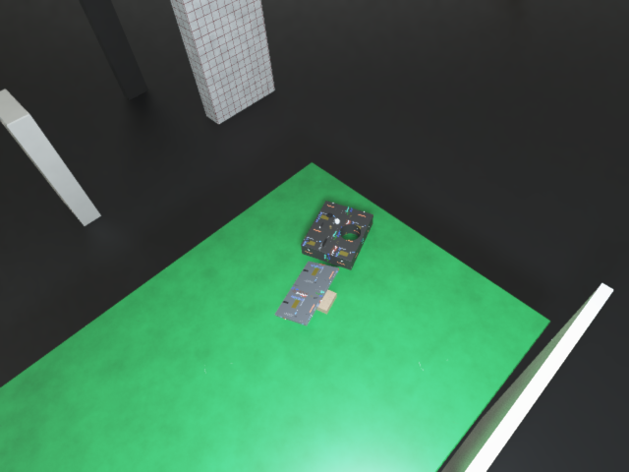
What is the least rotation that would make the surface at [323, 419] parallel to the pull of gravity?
around 90 deg

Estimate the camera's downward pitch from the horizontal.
around 53 deg

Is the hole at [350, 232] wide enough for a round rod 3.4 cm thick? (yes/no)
yes

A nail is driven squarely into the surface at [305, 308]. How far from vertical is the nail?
around 16 deg

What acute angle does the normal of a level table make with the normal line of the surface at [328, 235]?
around 2 deg

